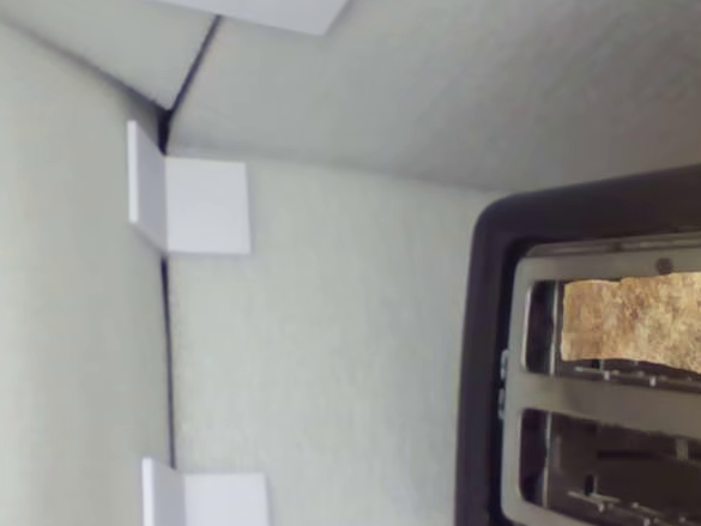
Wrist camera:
At what distance from the camera does the point at x=237, y=270 appear?
1: 0.64 meters 2: 0.90 meters 3: 1.27 meters
1
What is the distance between the camera and the point at x=306, y=439?
1: 2.33 meters 2: 0.61 meters 3: 4.55 meters 4: 1.20 meters
2
What's the depth of the point at x=261, y=449 in this frame?
1: 0.60 meters 2: 2.12 meters 3: 1.39 meters 4: 0.91 meters
1
Tell me how far it is between the point at x=216, y=213 and the point at x=349, y=252.
1: 0.02 meters 2: 0.05 meters 3: 0.11 meters 4: 0.23 meters
3
I'd like the distance from the camera to the point at x=216, y=213.
1: 0.65 meters 2: 0.32 meters 3: 0.16 meters
1
Give me the depth of the point at x=349, y=252.
1: 0.16 meters 2: 0.33 meters 3: 0.68 meters 4: 1.42 meters
3
